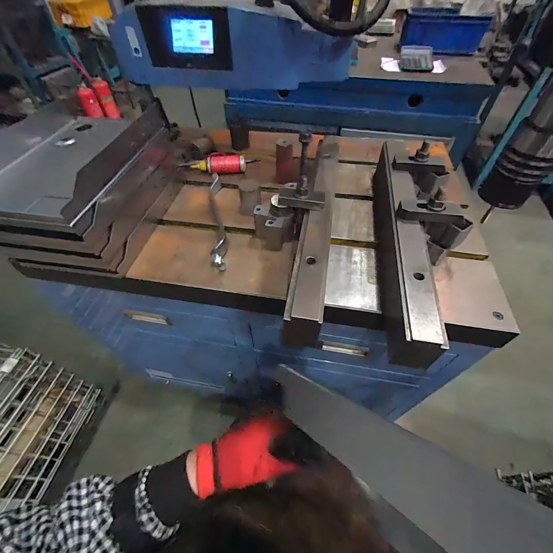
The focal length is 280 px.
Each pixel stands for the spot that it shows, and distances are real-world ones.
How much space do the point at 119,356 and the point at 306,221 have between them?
1017 mm

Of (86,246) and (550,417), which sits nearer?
(86,246)

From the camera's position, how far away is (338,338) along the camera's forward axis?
1.796ft

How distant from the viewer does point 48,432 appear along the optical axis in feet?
2.74

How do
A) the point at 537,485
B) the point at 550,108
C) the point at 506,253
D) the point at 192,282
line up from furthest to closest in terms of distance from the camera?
the point at 506,253
the point at 537,485
the point at 192,282
the point at 550,108

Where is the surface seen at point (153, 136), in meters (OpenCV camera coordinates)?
(-0.234, -0.267, 0.518)

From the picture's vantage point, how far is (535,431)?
107.1cm

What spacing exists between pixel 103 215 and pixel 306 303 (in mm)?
346

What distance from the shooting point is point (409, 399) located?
695mm

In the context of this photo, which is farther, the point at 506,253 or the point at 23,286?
the point at 506,253

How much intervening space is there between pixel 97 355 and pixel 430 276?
3.757ft

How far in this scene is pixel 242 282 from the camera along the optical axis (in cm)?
48.7

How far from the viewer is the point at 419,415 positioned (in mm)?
991

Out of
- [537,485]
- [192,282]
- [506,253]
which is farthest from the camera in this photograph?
[506,253]

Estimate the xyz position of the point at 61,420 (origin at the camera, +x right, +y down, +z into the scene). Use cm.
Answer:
(-67.6, 45.2, 87.5)

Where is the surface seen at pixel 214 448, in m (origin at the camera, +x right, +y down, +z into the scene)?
(-0.068, 0.186, 0.304)

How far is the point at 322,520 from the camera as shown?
1.434 feet

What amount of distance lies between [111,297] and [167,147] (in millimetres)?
633

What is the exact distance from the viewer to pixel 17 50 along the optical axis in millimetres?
1846

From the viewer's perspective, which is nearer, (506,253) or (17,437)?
(17,437)

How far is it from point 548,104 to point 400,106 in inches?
43.29

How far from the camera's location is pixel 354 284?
1.553 ft

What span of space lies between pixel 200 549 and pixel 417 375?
1.523 ft
